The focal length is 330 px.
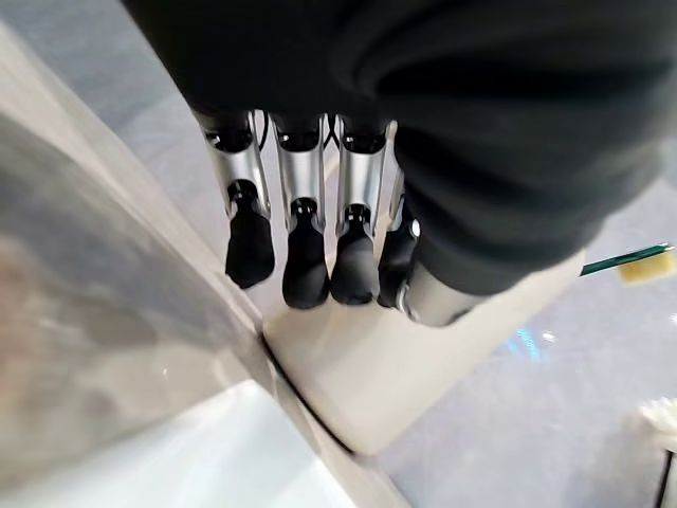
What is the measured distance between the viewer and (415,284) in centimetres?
10.4

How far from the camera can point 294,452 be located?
2.77 inches

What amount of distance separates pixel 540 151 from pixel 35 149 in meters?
0.107

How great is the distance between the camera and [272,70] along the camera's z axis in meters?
0.062

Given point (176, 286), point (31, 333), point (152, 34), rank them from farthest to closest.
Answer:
point (176, 286), point (152, 34), point (31, 333)

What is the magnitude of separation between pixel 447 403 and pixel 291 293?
11.9cm

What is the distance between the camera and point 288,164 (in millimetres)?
132

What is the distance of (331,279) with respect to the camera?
0.443ft

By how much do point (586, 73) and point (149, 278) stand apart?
0.094 m

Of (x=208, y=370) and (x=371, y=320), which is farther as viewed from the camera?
(x=371, y=320)

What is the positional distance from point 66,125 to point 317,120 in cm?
11.3

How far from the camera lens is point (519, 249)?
69mm

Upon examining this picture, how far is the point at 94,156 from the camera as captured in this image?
0.142m

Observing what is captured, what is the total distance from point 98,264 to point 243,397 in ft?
0.128

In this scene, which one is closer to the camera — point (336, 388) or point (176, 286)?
point (176, 286)

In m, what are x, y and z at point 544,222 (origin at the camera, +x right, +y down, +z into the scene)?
(0.037, -0.009, 0.062)

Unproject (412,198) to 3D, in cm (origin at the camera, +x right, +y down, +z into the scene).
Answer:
(1.5, -1.7, 7.6)

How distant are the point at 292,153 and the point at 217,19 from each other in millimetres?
74

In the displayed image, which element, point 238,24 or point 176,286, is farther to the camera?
point 176,286

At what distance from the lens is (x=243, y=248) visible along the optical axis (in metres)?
0.123

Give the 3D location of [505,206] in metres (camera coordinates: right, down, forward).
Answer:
(0.029, -0.012, 0.061)

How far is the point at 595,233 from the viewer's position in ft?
0.218

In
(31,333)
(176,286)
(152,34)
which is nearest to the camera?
(31,333)
